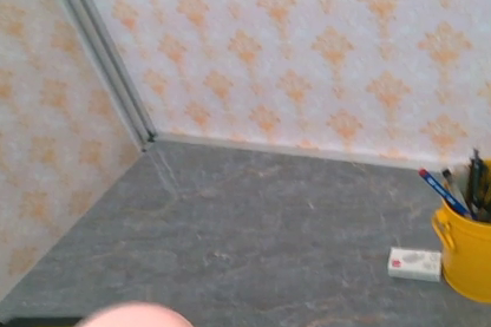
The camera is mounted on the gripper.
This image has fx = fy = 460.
Would you mind estimating how wide the small white box is? (Unit: inches) Number only.
1.3
What's the z-distance of the small white box from the camera? (Unit: inches) Number only.
20.1
What's your best estimate of how long the small white box is? (Unit: inches) Number only.
2.2
